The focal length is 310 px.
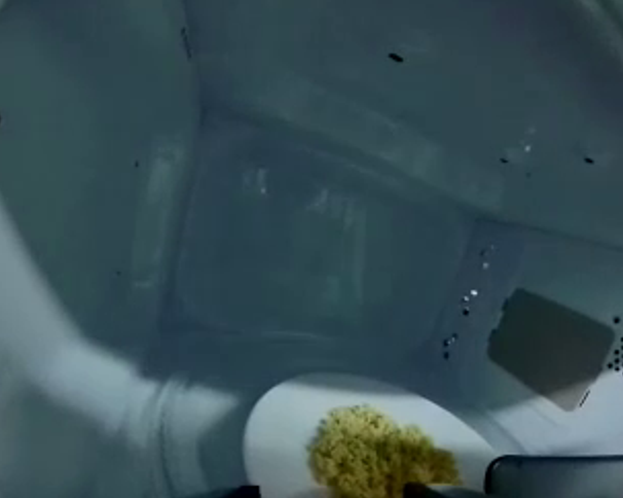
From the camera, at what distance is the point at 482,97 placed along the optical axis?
5.66 inches

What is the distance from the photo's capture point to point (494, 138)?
171 millimetres

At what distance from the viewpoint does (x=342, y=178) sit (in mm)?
277

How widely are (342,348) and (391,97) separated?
0.727ft

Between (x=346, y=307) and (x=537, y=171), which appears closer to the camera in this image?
(x=537, y=171)

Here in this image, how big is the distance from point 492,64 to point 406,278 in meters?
0.226

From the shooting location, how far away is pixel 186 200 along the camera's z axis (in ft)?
0.801

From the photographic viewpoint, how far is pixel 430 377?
11.66 inches

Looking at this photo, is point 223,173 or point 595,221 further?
point 223,173

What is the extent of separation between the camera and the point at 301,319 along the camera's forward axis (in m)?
0.288

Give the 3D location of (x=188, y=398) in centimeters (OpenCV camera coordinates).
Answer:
(-7.9, 8.9, 17.1)

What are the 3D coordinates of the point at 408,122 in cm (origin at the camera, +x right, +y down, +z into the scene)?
(5.8, -8.1, 19.2)

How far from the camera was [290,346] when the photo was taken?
26.9cm

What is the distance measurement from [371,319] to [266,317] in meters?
0.109

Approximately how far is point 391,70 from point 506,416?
0.871ft

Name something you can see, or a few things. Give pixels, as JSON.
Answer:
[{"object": "food", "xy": [373, 457]}]

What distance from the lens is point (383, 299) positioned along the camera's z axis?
12.24 inches

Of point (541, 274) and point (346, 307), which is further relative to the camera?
point (346, 307)
